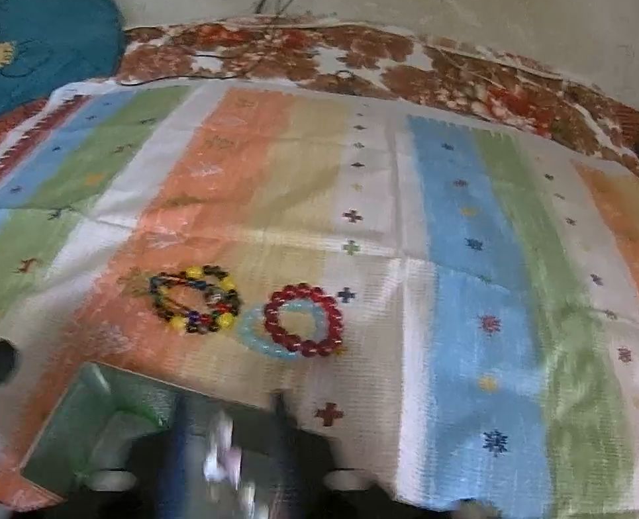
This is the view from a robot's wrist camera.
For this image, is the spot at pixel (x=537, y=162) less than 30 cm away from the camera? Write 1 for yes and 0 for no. 0
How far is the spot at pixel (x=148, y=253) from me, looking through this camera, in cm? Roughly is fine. 38 cm
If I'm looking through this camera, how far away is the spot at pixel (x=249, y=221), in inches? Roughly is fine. 17 in
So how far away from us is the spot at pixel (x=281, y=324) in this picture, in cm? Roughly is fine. 33 cm
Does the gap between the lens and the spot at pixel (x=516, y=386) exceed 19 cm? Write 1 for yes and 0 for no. 1
